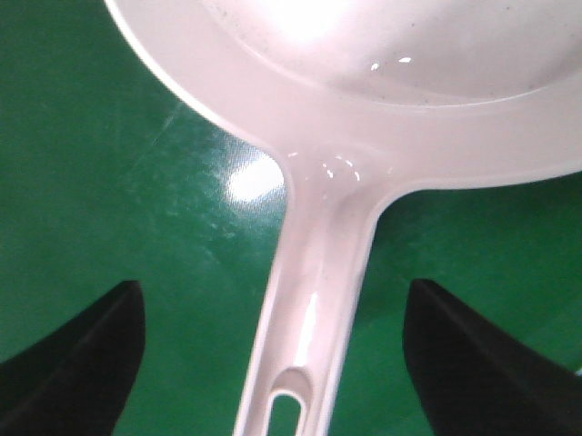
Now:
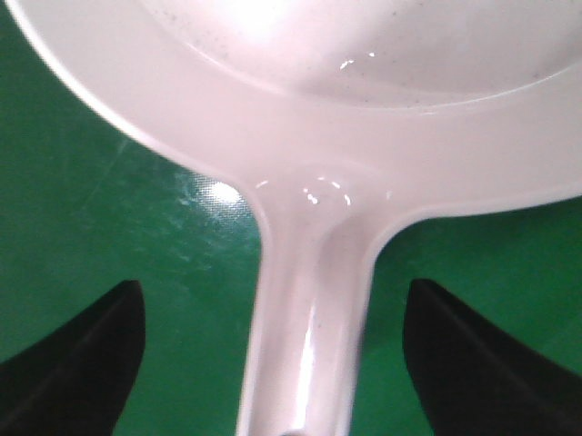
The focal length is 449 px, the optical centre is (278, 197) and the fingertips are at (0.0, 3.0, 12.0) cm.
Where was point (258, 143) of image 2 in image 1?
[291, 123]
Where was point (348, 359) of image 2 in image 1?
[346, 304]
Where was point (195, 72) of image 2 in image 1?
[240, 60]
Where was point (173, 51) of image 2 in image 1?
[222, 41]
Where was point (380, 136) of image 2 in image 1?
[392, 127]
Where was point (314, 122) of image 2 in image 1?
[337, 111]
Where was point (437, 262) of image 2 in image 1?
[434, 245]
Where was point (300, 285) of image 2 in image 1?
[313, 245]
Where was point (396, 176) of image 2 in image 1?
[398, 157]
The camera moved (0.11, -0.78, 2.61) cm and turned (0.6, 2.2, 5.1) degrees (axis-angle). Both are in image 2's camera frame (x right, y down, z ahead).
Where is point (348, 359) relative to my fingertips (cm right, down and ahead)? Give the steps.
In image 1: (346, 304)
Lens distortion: small
With the camera's turn undone = (346, 304) rotated by (-0.6, -2.2, -5.1) degrees = (338, 303)
Parallax in y = 303 - 359 = -56 px
Pixels from centre = 303 - 197 = 106 px
Depth = (focal length * move down - pixels from centre * move ahead) / parallax = (449 * (-0.78) - 106 * 2.61) / (-56) = (-350.22 - 276.66) / (-56) = -626.88 / (-56) = 11.2 cm
Right of the camera = (x - centre x) * depth / focal length = (348 - 278) * 11.2 / 449 = 1.7 cm
Down from the camera = (y - centre y) * depth / focal length = (359 - 197) * 11.2 / 449 = 4.0 cm
From the fingertips = (right, down, depth) - fingertips = (1.7, 4.0, 11.2) - (0.0, 3.0, 12.0) = (1.7, 1.0, -0.8) cm
Is that point where the fingertips would close? yes
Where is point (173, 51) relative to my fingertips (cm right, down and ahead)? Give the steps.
In image 1: (222, 41)
Lens distortion: small
With the camera's turn undone = (222, 41) rotated by (-0.6, -2.2, -5.1) degrees = (191, 52)
Parallax in x = 191 - 173 = 18 px
Pixels from centre = 191 - 278 = -87 px
Depth = (focal length * move right - pixels from centre * move ahead) / parallax = (449 * 0.11 - (-87) * 2.61) / 18 = (49.39 - (-227.07)) / 18 = 276.46 / 18 = 15.4 cm
Right of the camera = (x - centre x) * depth / focal length = (173 - 278) * 15.4 / 449 = -3.6 cm
Down from the camera = (y - centre y) * depth / focal length = (51 - 197) * 15.4 / 449 = -5.0 cm
From the fingertips = (right, down, depth) - fingertips = (-3.6, -5.0, 15.4) - (0.0, 3.0, 12.0) = (-3.6, -8.0, 3.4) cm
Is that point where the fingertips would close? no
